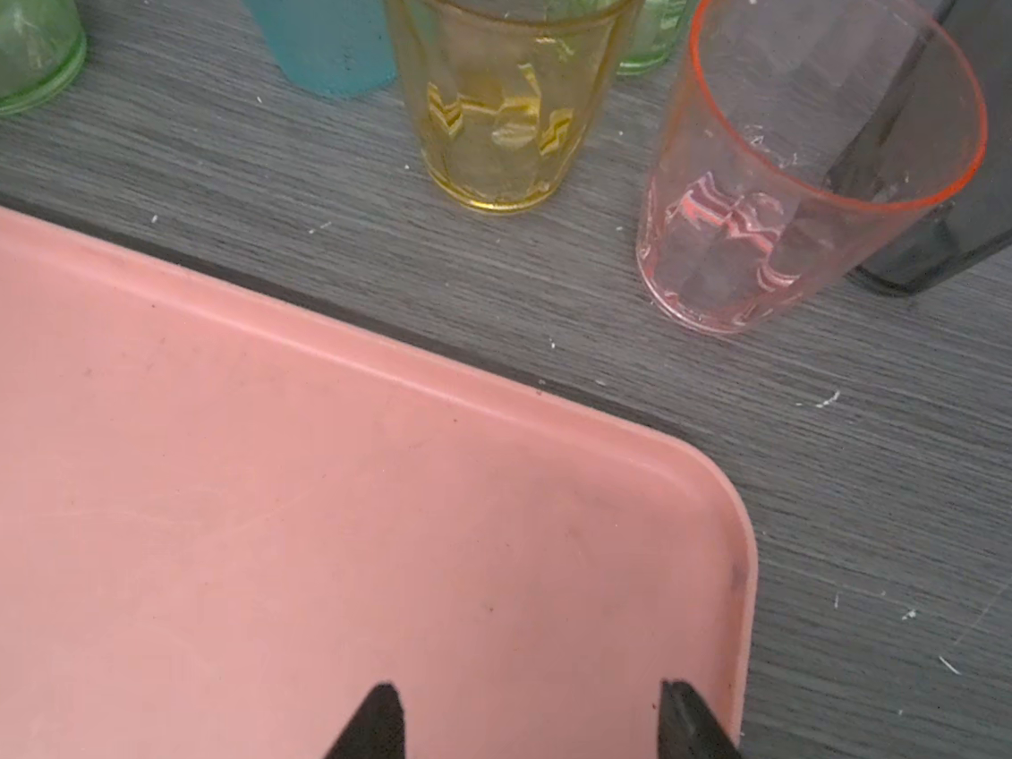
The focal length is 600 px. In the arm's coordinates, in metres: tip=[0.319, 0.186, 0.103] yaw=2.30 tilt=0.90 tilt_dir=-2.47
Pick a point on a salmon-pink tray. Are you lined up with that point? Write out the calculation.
Salmon-pink tray: pixel (103, 508)
Going straight down, the gripper lands at: (508, 687)
Gap right in the picture ≈ -0.122 m
Gap up in the picture ≈ 0.046 m
Picture right, in the arm's axes = (cos(yaw), sin(yaw)) = (cos(2.30), sin(2.30)) = (-0.666, 0.746)
Picture up, in the arm's axes = (-sin(yaw), cos(yaw)) = (-0.746, -0.666)
Move = gap right * picture right + gap up * picture up = -0.122 * (-0.666, 0.746) + 0.046 * (-0.746, -0.666) = (0.047, -0.122) m
Target = tip + move = (0.319, 0.186) + (0.047, -0.122) = (0.366, 0.064) m
Length of the move = sqrt(0.047^2 + (-0.122)^2) = 0.131 m
Lined up (within 0.02 m)? 0.131 >= 0.02, so no
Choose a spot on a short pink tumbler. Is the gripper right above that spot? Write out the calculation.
Short pink tumbler: pixel (807, 38)
Going straight down, the gripper lands at: (508, 687)
Gap right in the picture ≈ 0.089 m
Gap up in the picture ≈ 0.175 m
Picture right, in the arm's axes = (cos(yaw), sin(yaw)) = (cos(2.30), sin(2.30)) = (-0.666, 0.746)
Picture up, in the arm's axes = (-sin(yaw), cos(yaw)) = (-0.746, -0.666)
Move = gap right * picture right + gap up * picture up = 0.089 * (-0.666, 0.746) + 0.175 * (-0.746, -0.666) = (-0.190, -0.050) m
Target = tip + move = (0.319, 0.186) + (-0.190, -0.050) = (0.129, 0.136) m
Length of the move = sqrt((-0.190)^2 + (-0.050)^2) = 0.196 m
Lined up (within 0.02 m)? 0.196 >= 0.02, so no
